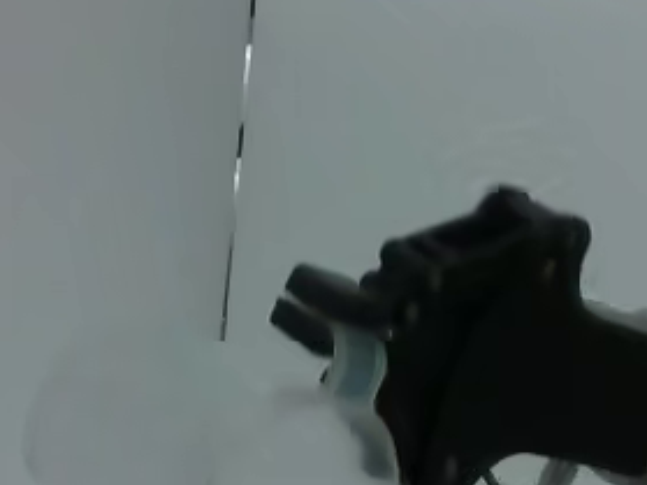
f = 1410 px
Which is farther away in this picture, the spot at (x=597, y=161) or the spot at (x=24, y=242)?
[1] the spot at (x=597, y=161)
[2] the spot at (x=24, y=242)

[1]

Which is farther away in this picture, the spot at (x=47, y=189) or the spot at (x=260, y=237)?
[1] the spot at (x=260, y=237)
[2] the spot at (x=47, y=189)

[1]

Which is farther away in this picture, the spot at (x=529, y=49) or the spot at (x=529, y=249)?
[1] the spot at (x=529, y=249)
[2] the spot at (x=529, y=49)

[2]

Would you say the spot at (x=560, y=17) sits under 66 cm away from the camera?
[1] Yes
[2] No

[2]

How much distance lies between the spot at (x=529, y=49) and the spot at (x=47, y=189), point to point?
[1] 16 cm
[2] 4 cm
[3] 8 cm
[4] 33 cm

[4]

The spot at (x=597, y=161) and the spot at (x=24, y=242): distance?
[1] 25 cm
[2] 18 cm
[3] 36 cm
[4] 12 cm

[3]

